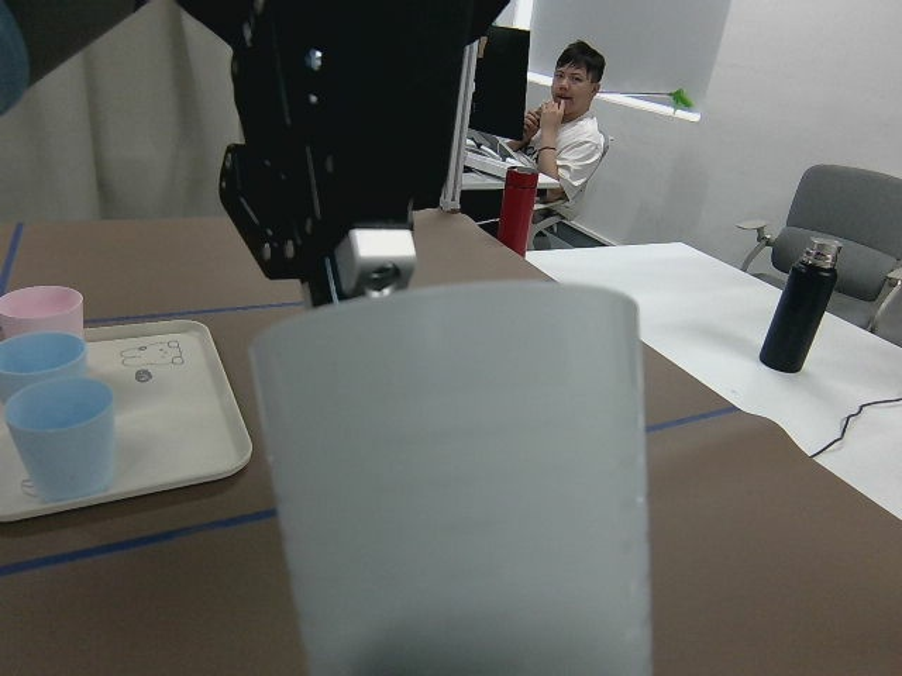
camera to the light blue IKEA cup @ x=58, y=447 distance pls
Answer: 497 millimeters
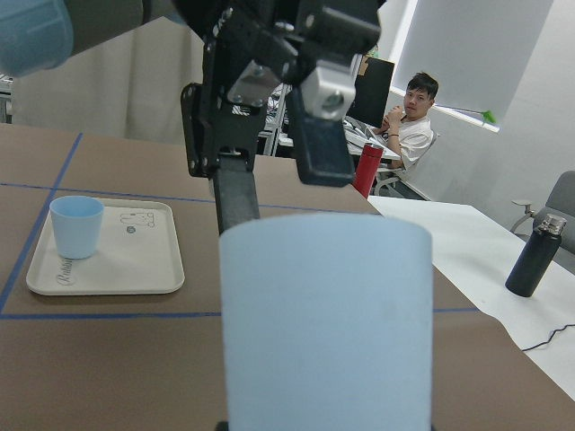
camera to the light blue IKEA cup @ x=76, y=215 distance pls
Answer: 694 millimeters
